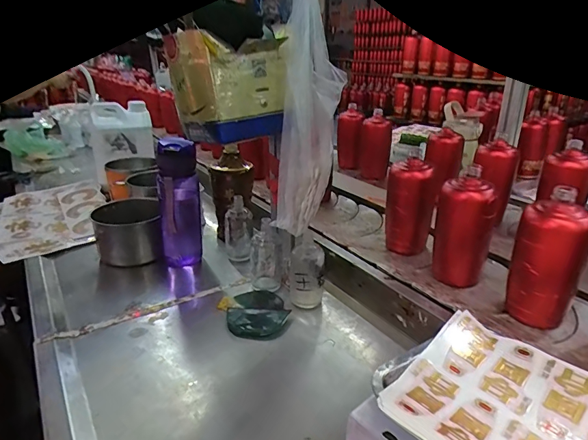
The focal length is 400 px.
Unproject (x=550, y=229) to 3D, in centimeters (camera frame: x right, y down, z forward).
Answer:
(32.2, 1.2, 50.3)

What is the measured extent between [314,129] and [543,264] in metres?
0.344

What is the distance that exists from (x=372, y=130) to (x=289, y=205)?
61.5cm

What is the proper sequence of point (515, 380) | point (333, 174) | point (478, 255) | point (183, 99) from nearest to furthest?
point (515, 380), point (183, 99), point (478, 255), point (333, 174)

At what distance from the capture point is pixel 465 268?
631mm

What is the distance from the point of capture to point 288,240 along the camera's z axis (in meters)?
0.665

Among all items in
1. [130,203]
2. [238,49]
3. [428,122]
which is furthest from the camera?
[428,122]

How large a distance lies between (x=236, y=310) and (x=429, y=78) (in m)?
1.485

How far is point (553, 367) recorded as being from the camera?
0.432 metres

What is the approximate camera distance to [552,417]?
386 millimetres

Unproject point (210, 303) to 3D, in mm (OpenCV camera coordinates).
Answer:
(-132, 132, 631)

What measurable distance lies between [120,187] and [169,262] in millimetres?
266

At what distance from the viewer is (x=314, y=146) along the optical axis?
54.7cm

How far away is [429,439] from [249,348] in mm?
295

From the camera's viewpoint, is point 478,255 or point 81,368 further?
point 478,255

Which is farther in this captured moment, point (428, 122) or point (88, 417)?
point (428, 122)

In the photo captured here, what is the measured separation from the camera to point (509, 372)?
435 millimetres

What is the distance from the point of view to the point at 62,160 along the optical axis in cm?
116.0

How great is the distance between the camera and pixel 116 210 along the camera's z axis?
30.00 inches

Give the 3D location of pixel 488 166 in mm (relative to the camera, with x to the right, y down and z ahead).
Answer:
(383, -106, 789)

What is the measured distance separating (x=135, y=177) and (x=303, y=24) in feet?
1.799

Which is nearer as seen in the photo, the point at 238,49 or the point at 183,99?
the point at 238,49

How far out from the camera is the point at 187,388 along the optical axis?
0.471 metres
